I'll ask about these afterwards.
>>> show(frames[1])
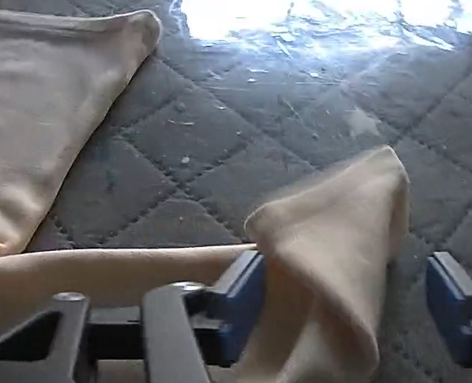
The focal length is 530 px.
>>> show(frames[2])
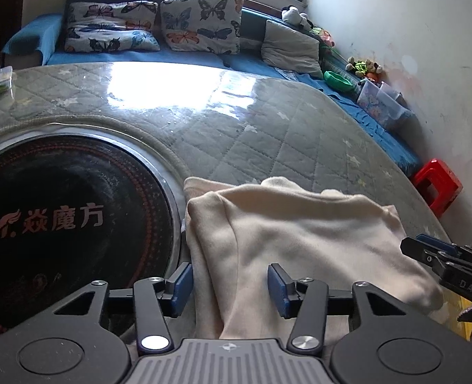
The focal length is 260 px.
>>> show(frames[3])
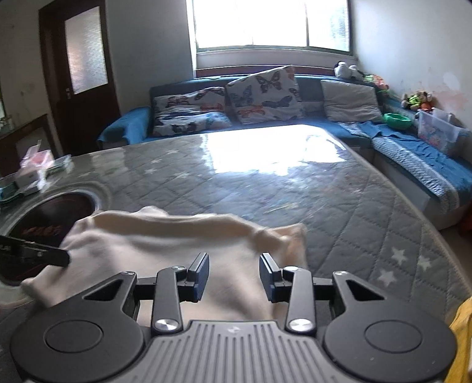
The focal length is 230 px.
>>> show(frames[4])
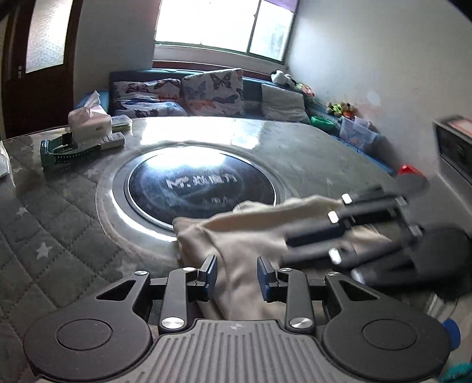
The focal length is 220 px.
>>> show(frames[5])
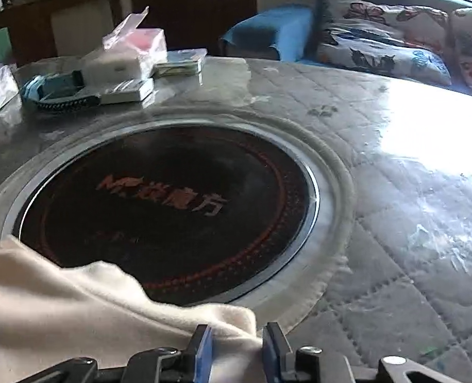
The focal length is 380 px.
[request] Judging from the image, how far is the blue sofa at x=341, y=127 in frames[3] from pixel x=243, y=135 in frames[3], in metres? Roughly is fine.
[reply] around 1.48 m
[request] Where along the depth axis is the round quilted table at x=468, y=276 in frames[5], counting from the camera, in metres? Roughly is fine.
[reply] around 0.20 m
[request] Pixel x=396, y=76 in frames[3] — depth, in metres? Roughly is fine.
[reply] around 1.75 m
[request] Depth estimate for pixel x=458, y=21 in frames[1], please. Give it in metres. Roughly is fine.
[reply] around 0.36 m
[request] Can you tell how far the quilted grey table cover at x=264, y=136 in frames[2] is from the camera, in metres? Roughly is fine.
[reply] around 0.36 m
